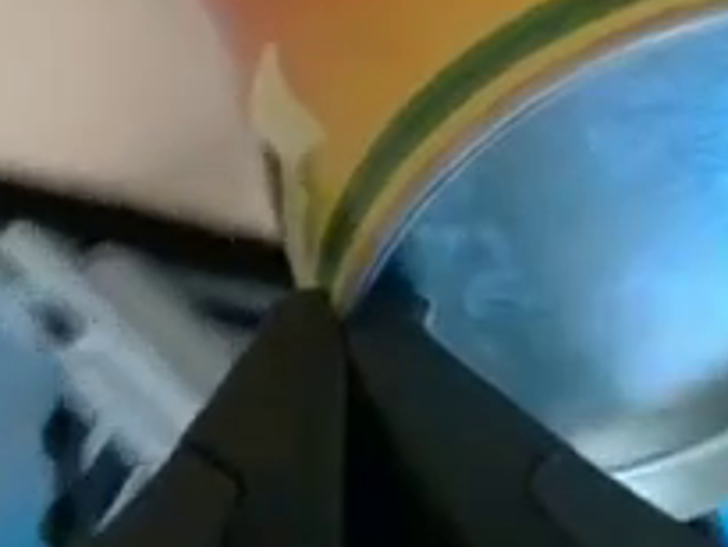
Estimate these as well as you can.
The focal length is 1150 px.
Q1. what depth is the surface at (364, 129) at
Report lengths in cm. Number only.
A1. 10.5

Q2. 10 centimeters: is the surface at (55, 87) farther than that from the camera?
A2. Yes

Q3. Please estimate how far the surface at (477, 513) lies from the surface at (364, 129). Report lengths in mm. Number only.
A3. 46

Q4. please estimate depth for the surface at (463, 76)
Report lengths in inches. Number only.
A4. 3.9

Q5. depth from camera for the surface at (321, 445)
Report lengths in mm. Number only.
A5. 72

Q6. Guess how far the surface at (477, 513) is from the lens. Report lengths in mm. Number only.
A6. 68

